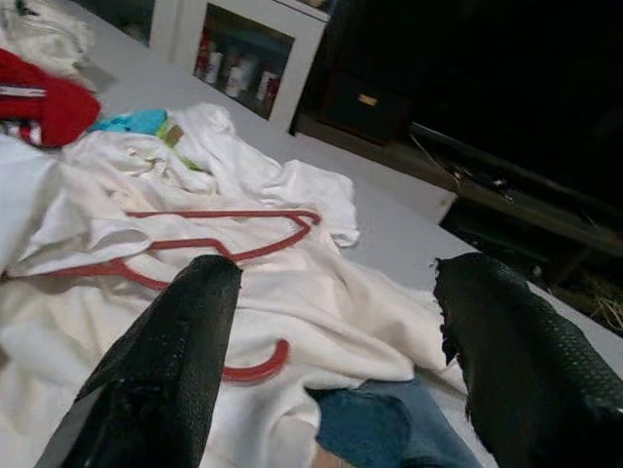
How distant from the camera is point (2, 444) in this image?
163mm

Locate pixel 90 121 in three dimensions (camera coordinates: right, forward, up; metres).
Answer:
(-0.247, 0.432, 0.121)

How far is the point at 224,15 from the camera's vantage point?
110.3 cm

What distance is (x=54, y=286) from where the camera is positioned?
238mm

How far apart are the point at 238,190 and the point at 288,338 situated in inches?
9.08

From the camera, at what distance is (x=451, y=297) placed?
97 millimetres

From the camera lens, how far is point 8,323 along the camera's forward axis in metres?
0.207

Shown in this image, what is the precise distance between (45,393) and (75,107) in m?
0.336

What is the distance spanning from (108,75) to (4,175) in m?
0.491

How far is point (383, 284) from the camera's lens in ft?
1.160

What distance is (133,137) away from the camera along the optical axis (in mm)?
417

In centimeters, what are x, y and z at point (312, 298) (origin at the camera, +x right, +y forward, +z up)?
(0.1, 28.0, -4.9)

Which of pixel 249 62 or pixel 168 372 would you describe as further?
pixel 249 62

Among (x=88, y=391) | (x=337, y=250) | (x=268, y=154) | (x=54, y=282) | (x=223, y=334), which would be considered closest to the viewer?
(x=88, y=391)

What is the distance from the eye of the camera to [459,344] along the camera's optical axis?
0.292 ft

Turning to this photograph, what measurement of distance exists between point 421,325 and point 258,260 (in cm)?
13.9

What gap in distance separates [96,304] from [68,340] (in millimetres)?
36

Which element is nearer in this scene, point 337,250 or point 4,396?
point 4,396

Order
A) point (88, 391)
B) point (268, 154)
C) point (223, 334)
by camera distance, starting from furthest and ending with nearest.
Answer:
point (268, 154) → point (223, 334) → point (88, 391)

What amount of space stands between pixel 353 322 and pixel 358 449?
0.099 metres

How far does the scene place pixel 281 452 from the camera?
0.545 feet

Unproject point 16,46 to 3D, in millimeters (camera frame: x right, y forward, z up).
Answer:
(-336, 442, 209)
